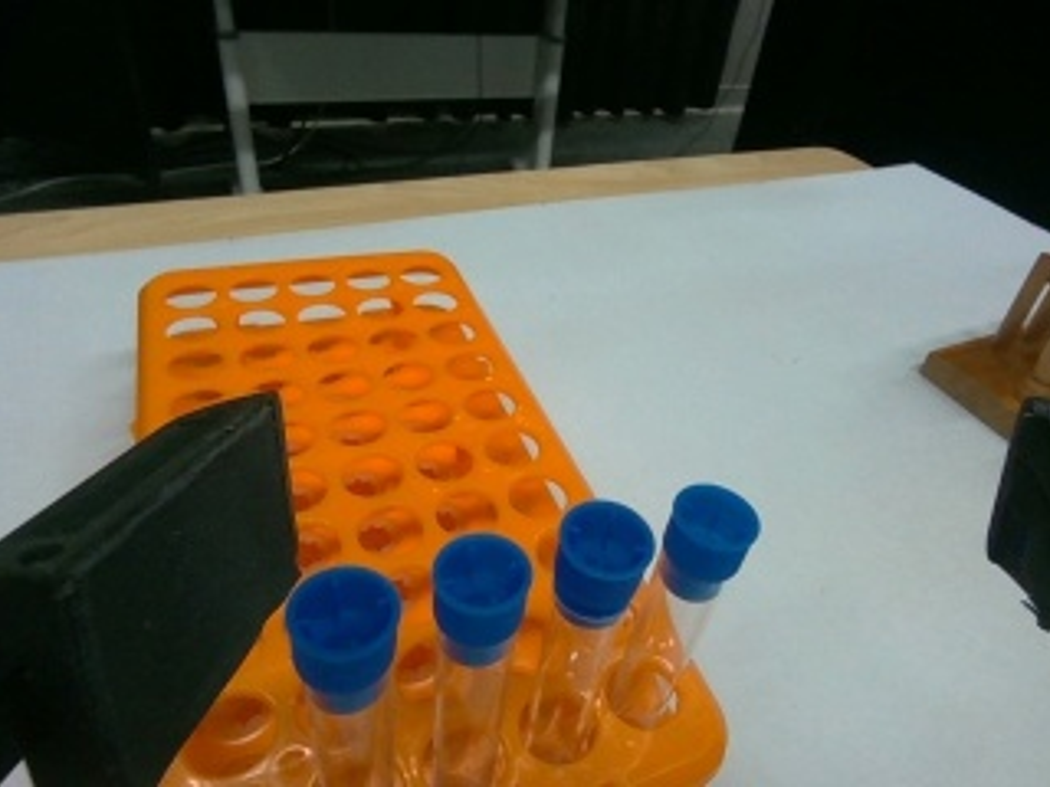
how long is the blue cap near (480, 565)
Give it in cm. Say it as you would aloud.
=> two centimetres
